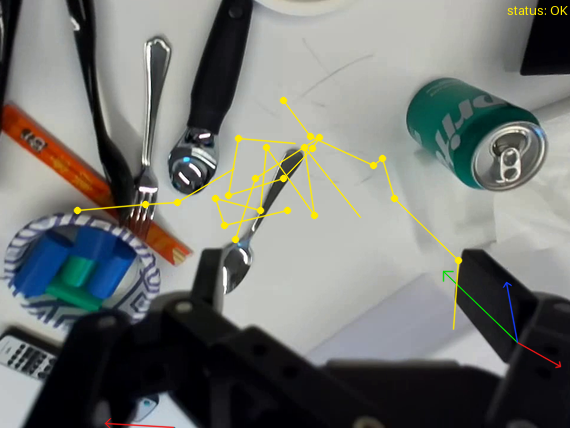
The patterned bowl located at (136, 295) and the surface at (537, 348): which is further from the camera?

the patterned bowl located at (136, 295)

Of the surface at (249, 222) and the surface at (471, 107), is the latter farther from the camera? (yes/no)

no

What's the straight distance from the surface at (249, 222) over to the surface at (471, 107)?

23.5 centimetres

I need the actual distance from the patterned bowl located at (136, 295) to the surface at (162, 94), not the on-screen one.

21.6 centimetres

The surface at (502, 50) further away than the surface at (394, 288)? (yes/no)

no

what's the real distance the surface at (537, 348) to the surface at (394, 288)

45.0 centimetres

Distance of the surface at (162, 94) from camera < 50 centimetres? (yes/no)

yes

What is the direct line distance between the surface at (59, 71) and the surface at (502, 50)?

39.2 centimetres

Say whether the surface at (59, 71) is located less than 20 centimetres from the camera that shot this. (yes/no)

no

